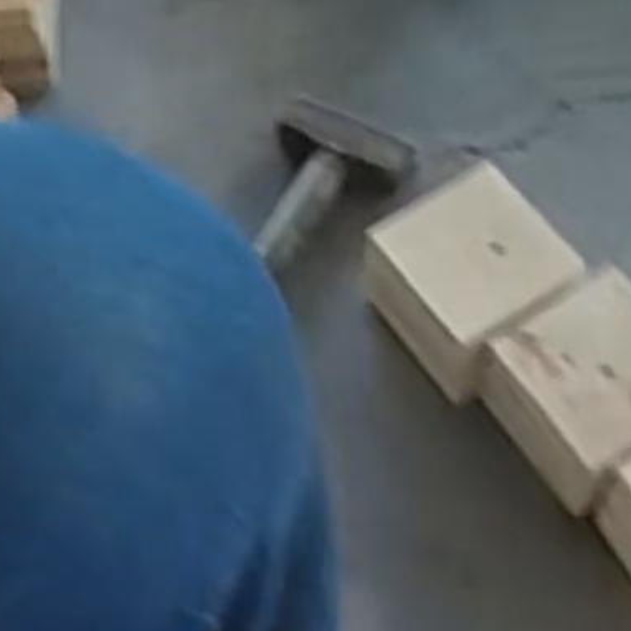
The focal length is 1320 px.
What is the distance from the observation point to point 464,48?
962 millimetres

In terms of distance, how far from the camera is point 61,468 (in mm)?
260

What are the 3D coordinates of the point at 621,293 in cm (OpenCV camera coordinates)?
(17.7, -1.3, 77.5)

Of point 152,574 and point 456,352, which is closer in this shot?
point 152,574

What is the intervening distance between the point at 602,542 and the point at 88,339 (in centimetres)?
57.5

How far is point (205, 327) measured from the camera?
28.2cm

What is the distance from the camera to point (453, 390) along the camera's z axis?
813 mm

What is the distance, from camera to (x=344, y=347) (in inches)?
33.52

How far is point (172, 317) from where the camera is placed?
10.74 inches

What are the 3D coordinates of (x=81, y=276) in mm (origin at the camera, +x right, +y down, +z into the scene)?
(-48, -8, 269)

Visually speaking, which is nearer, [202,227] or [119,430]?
[119,430]

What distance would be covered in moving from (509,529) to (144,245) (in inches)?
22.04

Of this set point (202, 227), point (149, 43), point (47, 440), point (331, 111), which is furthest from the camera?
point (149, 43)

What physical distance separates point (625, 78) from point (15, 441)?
785mm

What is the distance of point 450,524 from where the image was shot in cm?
80.4

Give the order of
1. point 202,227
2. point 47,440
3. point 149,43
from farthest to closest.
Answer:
1. point 149,43
2. point 202,227
3. point 47,440

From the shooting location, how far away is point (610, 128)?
3.133ft

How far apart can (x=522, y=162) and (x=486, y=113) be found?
0.067 meters

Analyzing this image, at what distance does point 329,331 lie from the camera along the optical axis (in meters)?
0.853

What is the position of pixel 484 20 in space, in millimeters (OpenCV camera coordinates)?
(124, -216, 959)

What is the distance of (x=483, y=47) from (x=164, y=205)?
70.9 cm

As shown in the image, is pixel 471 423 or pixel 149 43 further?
pixel 149 43

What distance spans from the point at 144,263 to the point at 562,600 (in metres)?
0.556
